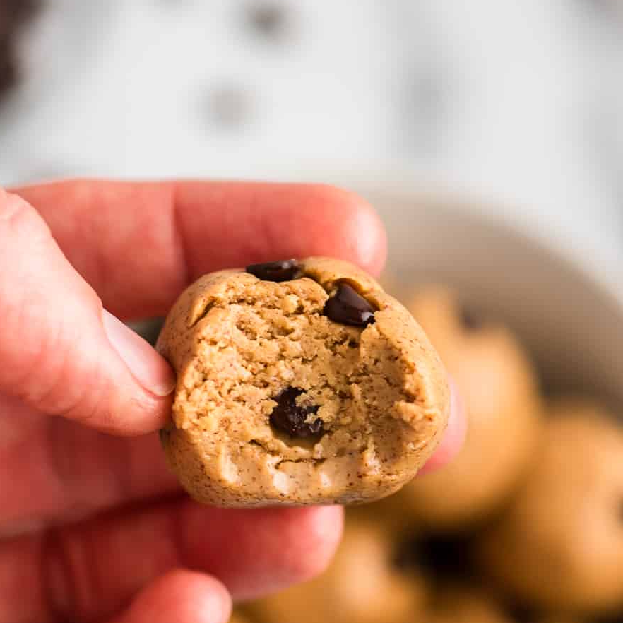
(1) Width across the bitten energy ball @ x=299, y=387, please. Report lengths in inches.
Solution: 1.4
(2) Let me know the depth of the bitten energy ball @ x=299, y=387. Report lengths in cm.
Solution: 21.5
